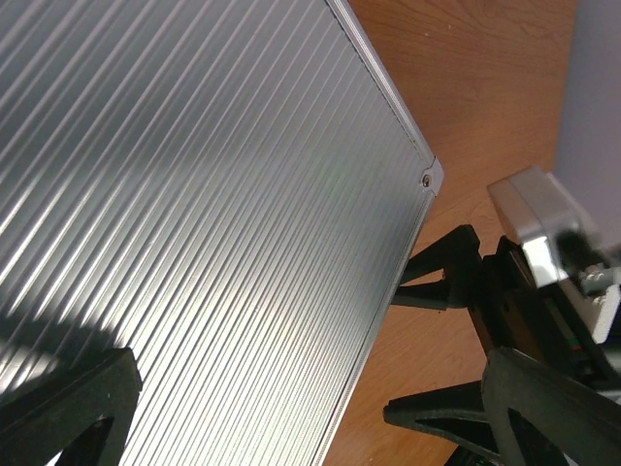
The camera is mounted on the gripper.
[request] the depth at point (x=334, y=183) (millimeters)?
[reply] 152
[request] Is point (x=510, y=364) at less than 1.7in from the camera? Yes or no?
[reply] no
